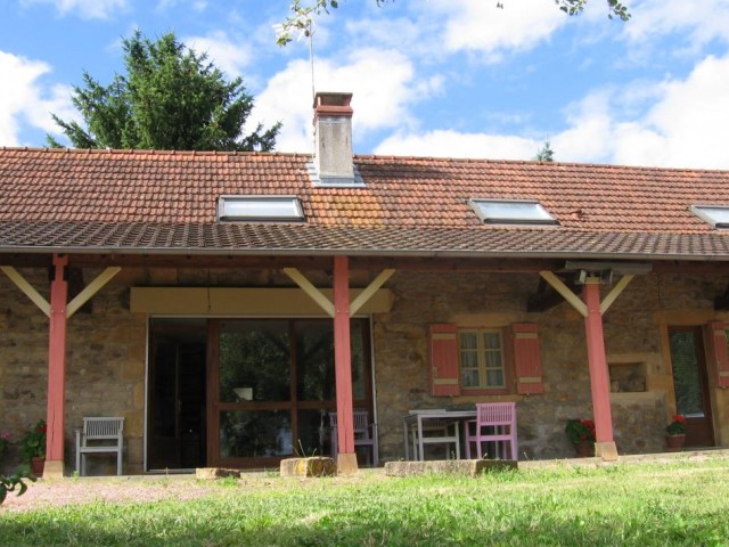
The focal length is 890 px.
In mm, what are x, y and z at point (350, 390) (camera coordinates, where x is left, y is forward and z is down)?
(140, 8778, 1153)

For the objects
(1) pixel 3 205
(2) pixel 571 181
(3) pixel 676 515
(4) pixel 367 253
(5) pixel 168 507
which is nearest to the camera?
(3) pixel 676 515

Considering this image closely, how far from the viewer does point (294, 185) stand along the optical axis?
38.0 feet

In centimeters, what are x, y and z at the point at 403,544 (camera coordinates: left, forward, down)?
(-18, 405, 123)

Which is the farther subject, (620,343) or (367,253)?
(620,343)

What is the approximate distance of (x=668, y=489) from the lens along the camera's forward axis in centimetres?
573

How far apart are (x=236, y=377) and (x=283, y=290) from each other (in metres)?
1.20

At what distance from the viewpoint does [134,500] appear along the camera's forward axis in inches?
233

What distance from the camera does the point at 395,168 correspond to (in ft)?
41.0

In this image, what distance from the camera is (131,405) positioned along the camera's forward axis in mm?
10111

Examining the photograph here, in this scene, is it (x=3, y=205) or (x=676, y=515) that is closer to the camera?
(x=676, y=515)

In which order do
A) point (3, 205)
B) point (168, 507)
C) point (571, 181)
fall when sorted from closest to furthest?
point (168, 507) → point (3, 205) → point (571, 181)

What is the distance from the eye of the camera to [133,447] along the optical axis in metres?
10.0

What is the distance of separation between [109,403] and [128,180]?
114 inches

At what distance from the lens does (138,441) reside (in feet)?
32.9

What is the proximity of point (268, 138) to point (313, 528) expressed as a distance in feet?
57.9

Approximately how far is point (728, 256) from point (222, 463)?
6.10 meters

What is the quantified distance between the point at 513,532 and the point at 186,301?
6.84 metres

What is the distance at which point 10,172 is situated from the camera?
1127 centimetres

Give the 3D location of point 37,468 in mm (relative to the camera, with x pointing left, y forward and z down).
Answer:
(3431, 9385, 2047)

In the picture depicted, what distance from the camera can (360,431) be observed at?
10472 mm

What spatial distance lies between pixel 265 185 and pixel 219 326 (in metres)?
2.01

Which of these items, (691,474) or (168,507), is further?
(691,474)
